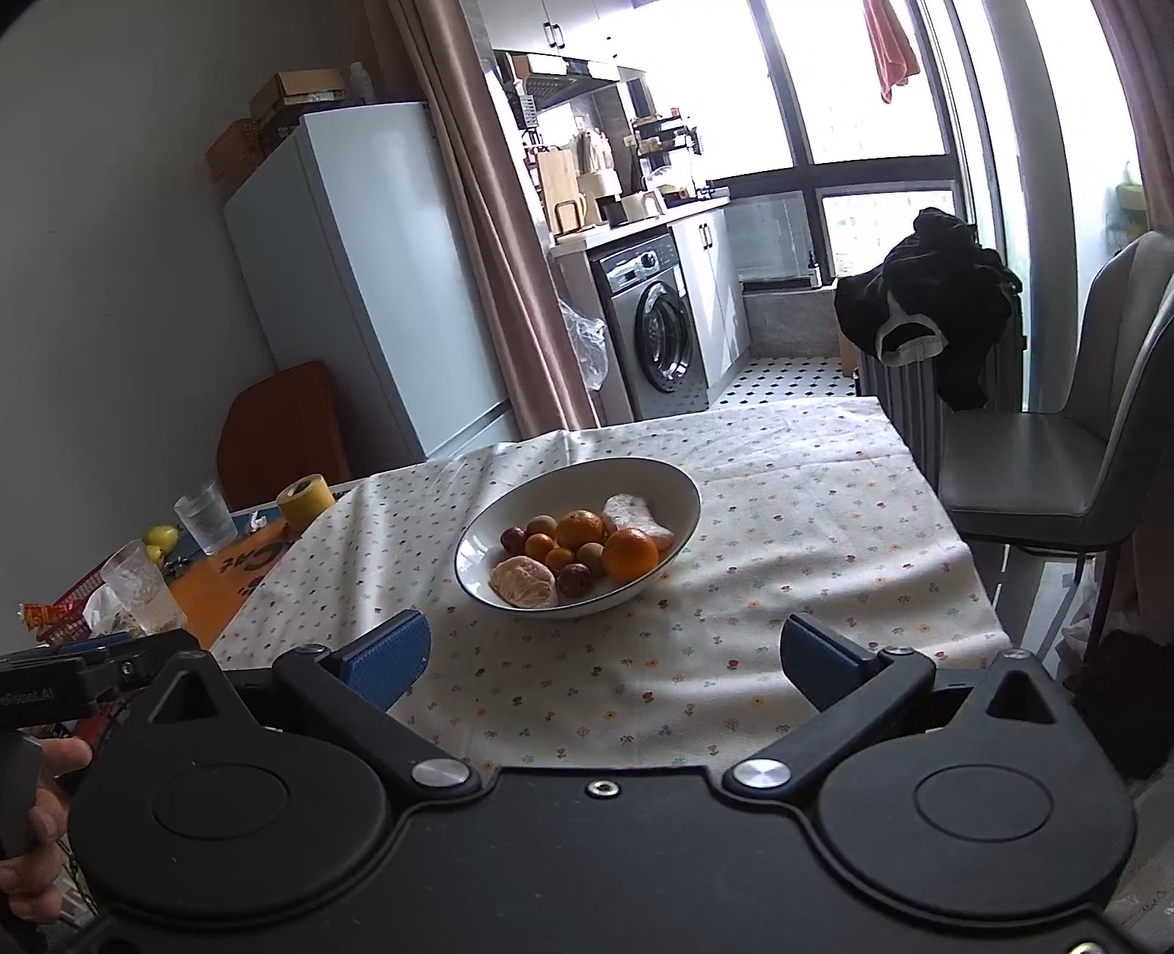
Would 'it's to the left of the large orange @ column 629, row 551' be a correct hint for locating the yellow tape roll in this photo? Yes.
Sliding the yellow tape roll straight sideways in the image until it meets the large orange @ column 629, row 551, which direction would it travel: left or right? Right.
